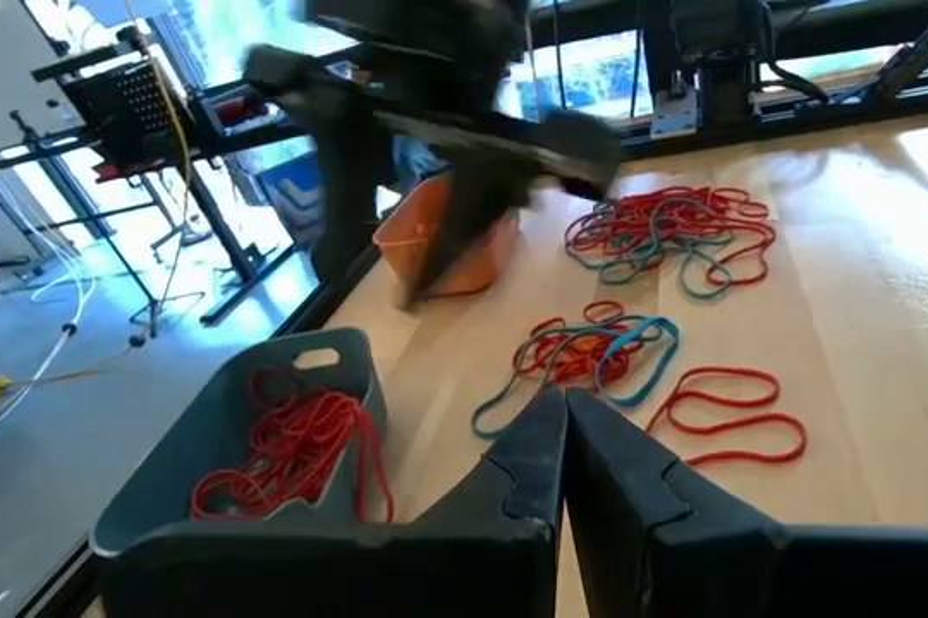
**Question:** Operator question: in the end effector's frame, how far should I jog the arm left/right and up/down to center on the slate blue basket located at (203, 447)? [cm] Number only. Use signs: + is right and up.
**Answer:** -19.4, -12.9

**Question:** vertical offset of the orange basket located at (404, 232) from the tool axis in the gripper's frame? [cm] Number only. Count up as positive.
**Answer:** -4.6

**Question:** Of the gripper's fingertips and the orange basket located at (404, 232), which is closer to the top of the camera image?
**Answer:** the orange basket located at (404, 232)

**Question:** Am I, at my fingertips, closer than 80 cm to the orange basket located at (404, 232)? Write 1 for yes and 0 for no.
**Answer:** 1

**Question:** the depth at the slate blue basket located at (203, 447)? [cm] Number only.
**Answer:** 32.6

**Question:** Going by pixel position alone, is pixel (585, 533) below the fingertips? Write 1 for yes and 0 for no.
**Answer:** 1

